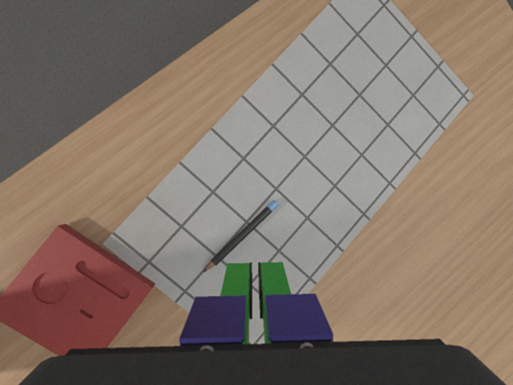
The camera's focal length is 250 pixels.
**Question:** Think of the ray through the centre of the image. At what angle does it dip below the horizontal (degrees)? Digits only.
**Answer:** 81

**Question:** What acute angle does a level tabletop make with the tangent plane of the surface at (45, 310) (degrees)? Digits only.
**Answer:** 0

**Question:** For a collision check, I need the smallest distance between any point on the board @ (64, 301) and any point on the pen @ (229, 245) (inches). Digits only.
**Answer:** 2.1

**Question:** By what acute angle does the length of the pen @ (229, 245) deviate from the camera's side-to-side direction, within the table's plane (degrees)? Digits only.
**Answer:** 43

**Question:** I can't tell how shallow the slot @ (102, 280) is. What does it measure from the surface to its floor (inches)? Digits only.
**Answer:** 0.2

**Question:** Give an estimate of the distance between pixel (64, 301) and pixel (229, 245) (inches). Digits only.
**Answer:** 6.9

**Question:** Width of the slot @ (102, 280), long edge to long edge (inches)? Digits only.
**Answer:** 0.5

